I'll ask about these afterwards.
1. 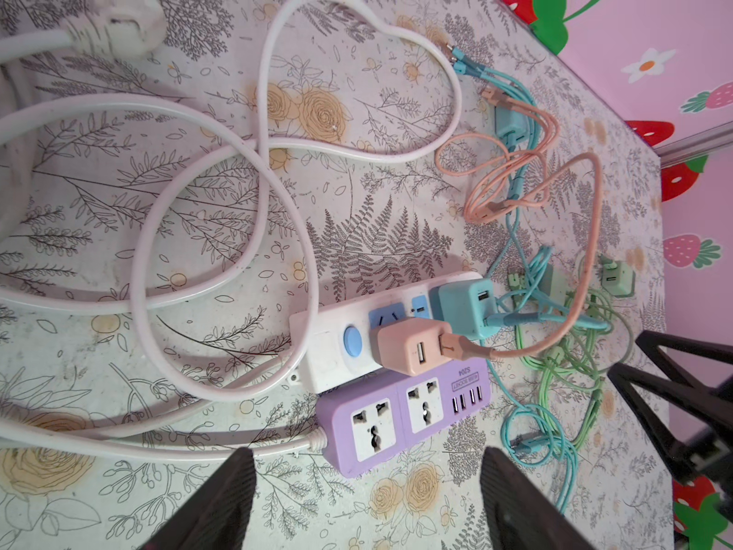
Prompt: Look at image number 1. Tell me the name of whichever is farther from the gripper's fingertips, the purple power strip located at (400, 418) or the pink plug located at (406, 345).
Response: the purple power strip

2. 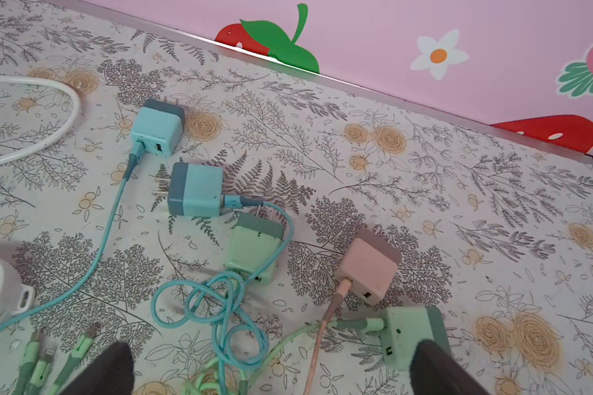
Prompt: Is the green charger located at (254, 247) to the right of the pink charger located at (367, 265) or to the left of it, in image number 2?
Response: left

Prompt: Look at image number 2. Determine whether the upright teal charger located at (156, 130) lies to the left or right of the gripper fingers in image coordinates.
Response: left

